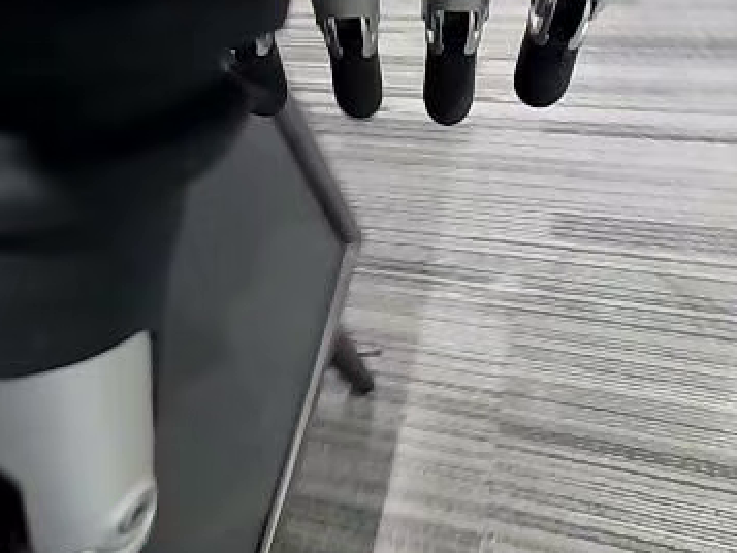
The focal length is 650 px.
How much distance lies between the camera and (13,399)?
6.8cm

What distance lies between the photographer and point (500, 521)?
1.774 ft

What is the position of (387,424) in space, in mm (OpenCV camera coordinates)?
(18, 136, 599)

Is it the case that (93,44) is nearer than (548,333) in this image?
Yes

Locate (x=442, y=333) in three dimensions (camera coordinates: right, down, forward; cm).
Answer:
(7.3, 5.5, 62.4)

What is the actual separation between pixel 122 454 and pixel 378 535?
1.713ft

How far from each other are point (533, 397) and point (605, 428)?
65 millimetres

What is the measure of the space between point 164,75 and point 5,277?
2.4 cm

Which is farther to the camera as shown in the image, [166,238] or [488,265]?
[488,265]

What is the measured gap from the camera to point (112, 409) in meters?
0.076

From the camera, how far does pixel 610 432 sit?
1.799 feet

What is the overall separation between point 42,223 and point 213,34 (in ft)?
0.079

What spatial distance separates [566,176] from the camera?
661 millimetres

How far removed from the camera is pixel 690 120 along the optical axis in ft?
2.141

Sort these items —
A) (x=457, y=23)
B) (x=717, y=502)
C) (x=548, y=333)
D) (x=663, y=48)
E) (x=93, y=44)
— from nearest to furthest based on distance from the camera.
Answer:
(x=93, y=44) → (x=457, y=23) → (x=717, y=502) → (x=548, y=333) → (x=663, y=48)

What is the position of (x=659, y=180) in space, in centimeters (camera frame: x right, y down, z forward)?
(29.1, -9.6, 63.4)

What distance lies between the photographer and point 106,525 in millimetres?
81

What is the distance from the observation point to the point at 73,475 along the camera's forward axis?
7.5 centimetres

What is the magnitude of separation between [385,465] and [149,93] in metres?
0.556

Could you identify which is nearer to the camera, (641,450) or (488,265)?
(641,450)

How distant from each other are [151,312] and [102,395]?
10mm

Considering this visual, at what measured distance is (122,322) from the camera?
7.2 centimetres

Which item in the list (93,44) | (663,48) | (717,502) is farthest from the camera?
(663,48)
